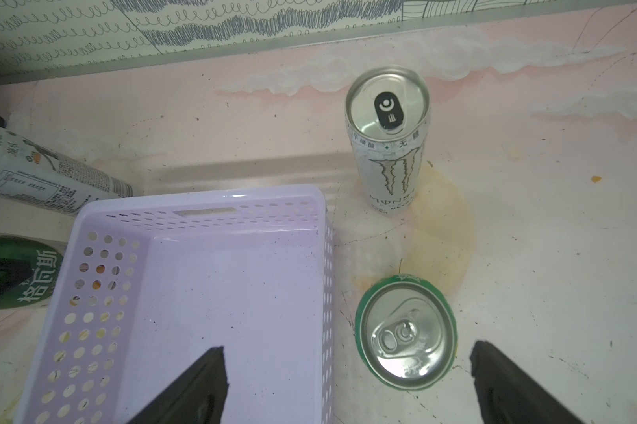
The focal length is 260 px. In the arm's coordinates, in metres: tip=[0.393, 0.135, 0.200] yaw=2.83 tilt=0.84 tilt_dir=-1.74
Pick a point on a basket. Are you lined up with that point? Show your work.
Basket: at (194, 271)
Where the gripper would land, going straight down: (366, 343)
Error right in the image ~ -0.213 m
Error up in the image ~ 0.060 m
Image right, in the arm's axes = (cos(yaw), sin(yaw)) = (cos(2.83), sin(2.83)) = (-0.952, 0.307)
Image up, in the arm's axes = (-sin(yaw), cos(yaw)) = (-0.307, -0.952)
Move = error right * image right + error up * image up = -0.213 * (-0.952, 0.307) + 0.060 * (-0.307, -0.952) = (0.184, -0.123) m
New position = tip + move = (0.393, 0.135) + (0.184, -0.123) = (0.577, 0.012) m
Length of the move = sqrt(0.184**2 + (-0.123)**2) = 0.221 m
Lined up (within 0.02 m)? 0.221 >= 0.02, so no
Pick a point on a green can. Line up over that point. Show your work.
Green can: at (407, 337)
Where the gripper would land, going straight down: (366, 343)
Error right in the image ~ 0.025 m
Error up in the image ~ 0.004 m
Image right, in the arm's axes = (cos(yaw), sin(yaw)) = (cos(2.83), sin(2.83)) = (-0.952, 0.307)
Image up, in the arm's axes = (-sin(yaw), cos(yaw)) = (-0.307, -0.952)
Move = error right * image right + error up * image up = 0.025 * (-0.952, 0.307) + 0.004 * (-0.307, -0.952) = (-0.025, 0.004) m
New position = tip + move = (0.393, 0.135) + (-0.025, 0.004) = (0.368, 0.139) m
Length of the move = sqrt((-0.025)**2 + 0.004**2) = 0.025 m
Lined up before moving (within 0.02 m)? 0.025 >= 0.02, so no
